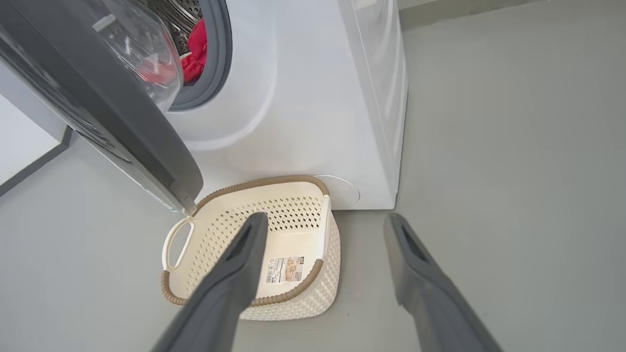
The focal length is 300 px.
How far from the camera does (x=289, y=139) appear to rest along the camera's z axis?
1.555 feet

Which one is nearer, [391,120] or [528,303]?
[528,303]

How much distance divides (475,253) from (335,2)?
0.43m

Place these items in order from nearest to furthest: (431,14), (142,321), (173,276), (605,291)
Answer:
(605,291)
(173,276)
(142,321)
(431,14)

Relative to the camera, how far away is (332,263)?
454 mm

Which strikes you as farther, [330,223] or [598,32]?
[598,32]

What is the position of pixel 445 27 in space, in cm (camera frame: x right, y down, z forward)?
(43.6, -49.0, 99.3)

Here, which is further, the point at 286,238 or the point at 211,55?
the point at 286,238

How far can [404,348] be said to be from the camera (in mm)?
419

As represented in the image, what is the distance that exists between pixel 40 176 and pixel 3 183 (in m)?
0.30

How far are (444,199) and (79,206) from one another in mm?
1256

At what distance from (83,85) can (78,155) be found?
165.0 cm

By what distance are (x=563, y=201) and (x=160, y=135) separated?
60.1cm

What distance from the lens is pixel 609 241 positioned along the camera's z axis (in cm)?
41.6

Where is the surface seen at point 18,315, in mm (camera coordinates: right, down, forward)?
(-861, 404, 795)

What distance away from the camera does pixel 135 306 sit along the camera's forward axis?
26.14 inches

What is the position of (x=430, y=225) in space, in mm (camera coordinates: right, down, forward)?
(217, 92, 539)

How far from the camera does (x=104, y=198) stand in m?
1.06

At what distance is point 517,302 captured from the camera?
0.41 m

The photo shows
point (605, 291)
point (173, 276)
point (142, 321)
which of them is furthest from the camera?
point (142, 321)

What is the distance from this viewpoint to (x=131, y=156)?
0.23m

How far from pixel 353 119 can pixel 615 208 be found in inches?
17.51

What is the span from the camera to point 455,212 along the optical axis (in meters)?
0.54
